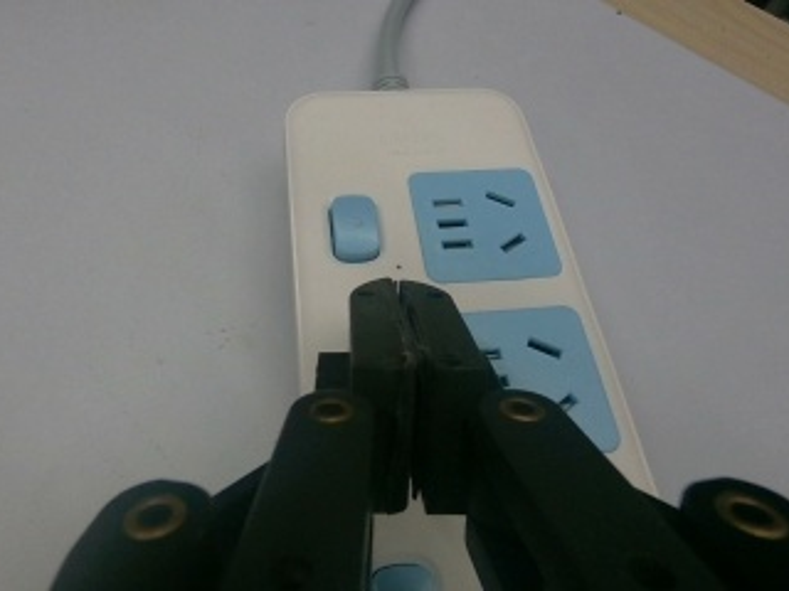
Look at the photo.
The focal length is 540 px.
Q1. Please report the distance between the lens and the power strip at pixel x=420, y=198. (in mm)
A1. About 138mm.

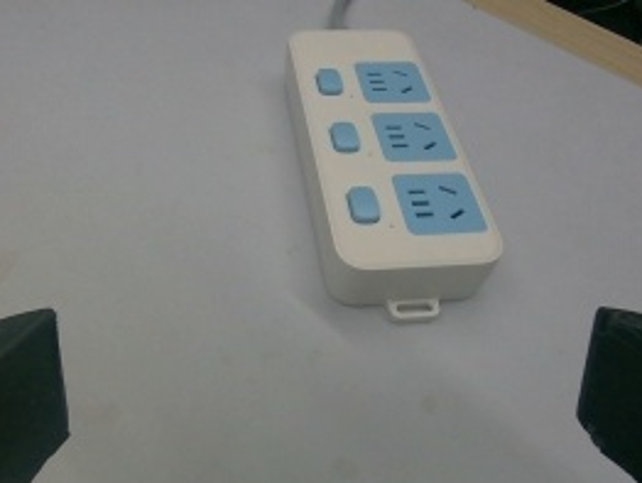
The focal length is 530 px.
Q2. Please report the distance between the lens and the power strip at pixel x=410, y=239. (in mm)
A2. About 214mm.

